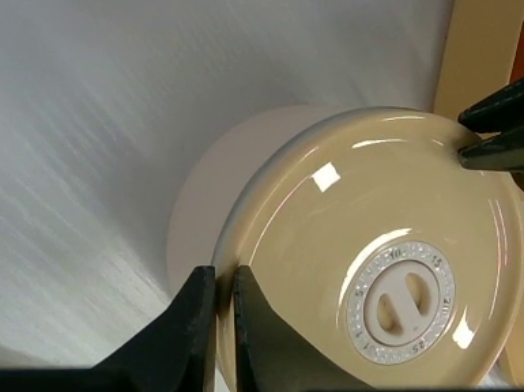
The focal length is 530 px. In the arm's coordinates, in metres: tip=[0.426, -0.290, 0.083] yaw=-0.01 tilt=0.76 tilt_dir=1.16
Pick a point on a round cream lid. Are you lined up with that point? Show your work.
Round cream lid: at (373, 253)
Where the gripper would land if lowered straight down: (166, 232)
Gap right in the picture ≈ 0.050 m
Gap up in the picture ≈ 0.002 m
Picture right, in the arm's axes = (cos(yaw), sin(yaw)) = (cos(-0.01), sin(-0.01)) = (1.000, -0.010)
Picture up, in the arm's axes = (-sin(yaw), cos(yaw)) = (0.010, 1.000)
Move = gap right * picture right + gap up * picture up = 0.050 * (1.000, -0.010) + 0.002 * (0.010, 1.000) = (0.050, 0.002) m
Goal = tip + move = (0.426, -0.290) + (0.050, 0.002) = (0.476, -0.288) m
Length of the move = sqrt(0.050^2 + 0.002^2) = 0.050 m
Lined up (within 0.02 m)? 0.050 >= 0.02, so no
